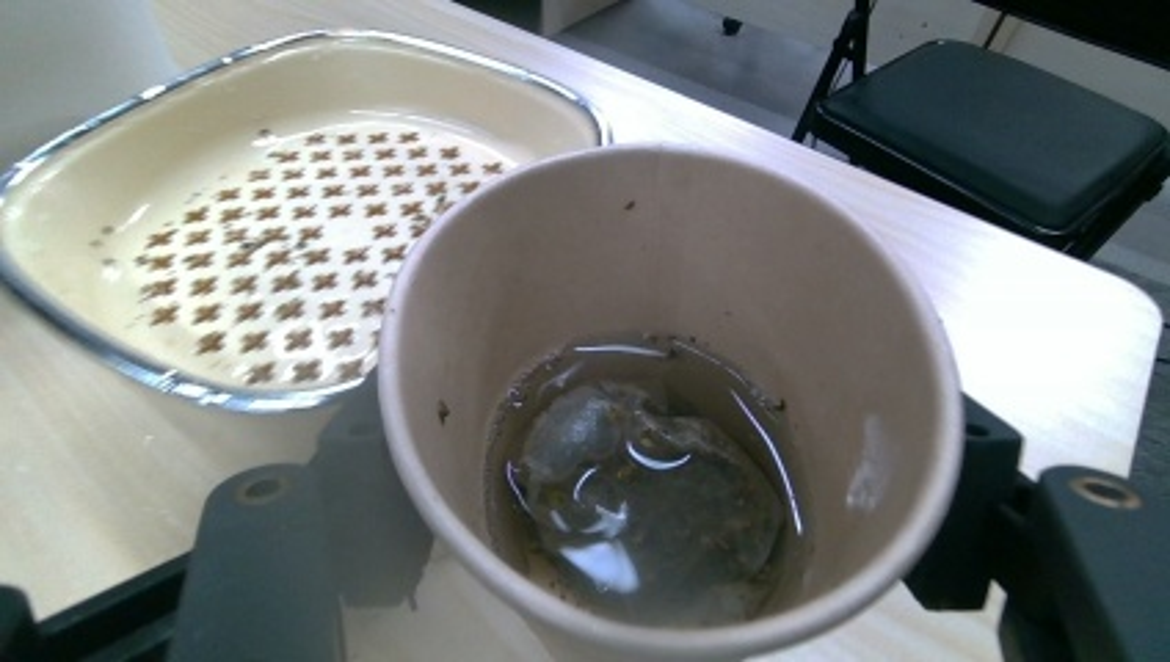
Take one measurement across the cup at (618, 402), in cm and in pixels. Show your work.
Physical span ≈ 6.6 cm
Edges: (382, 402), (958, 402)
Span in pixels = 958 − 382 = 576 px
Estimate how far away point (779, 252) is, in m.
0.096
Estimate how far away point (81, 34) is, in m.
0.267
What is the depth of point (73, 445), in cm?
24.9
